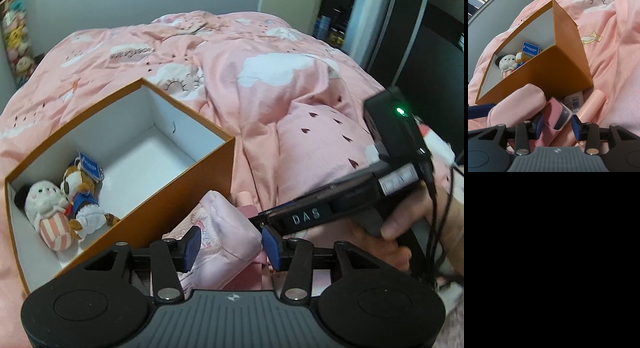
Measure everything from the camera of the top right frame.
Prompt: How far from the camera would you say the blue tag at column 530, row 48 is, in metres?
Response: 0.366 m

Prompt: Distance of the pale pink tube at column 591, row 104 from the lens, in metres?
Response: 0.192 m

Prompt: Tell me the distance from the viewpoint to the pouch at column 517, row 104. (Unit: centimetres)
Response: 13.8 cm

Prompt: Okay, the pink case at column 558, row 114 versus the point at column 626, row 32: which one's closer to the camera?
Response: The pink case at column 558, row 114

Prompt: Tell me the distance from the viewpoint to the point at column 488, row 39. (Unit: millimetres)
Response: 1350 mm

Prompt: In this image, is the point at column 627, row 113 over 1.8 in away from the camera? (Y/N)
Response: Y

